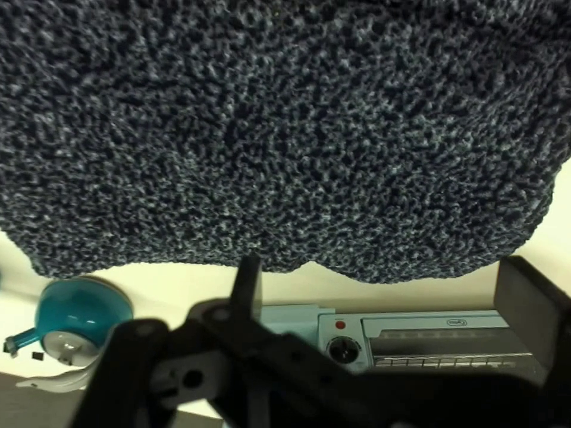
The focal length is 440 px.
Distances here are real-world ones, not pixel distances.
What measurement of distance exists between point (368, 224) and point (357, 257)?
0.048 metres

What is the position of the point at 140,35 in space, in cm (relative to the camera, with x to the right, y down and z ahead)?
(-10.5, -12.9, 31.8)

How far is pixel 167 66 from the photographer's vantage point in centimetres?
33.3

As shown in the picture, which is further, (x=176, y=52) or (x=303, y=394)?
(x=176, y=52)

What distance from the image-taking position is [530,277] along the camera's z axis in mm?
136

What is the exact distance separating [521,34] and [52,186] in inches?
17.09

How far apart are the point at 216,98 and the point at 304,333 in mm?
357

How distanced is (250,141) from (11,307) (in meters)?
0.487

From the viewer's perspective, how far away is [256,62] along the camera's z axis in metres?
0.329

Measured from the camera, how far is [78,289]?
57.3 centimetres

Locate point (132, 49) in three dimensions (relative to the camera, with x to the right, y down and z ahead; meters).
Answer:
(-0.113, -0.122, 0.325)

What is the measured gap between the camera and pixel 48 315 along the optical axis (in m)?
0.559

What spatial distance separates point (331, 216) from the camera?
0.404 m

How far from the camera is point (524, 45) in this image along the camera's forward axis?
355 millimetres

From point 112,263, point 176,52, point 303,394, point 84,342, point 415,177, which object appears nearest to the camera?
point 303,394

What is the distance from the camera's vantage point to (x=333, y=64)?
12.85 inches

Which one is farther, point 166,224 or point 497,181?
point 166,224

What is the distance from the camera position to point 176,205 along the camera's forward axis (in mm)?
430

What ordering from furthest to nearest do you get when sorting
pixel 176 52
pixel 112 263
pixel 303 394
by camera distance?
pixel 112 263
pixel 176 52
pixel 303 394

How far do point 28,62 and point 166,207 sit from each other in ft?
0.540

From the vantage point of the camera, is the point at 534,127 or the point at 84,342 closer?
the point at 534,127

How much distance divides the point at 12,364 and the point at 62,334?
25.9 centimetres

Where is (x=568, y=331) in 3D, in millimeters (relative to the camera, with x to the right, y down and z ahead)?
(66, 28, 101)
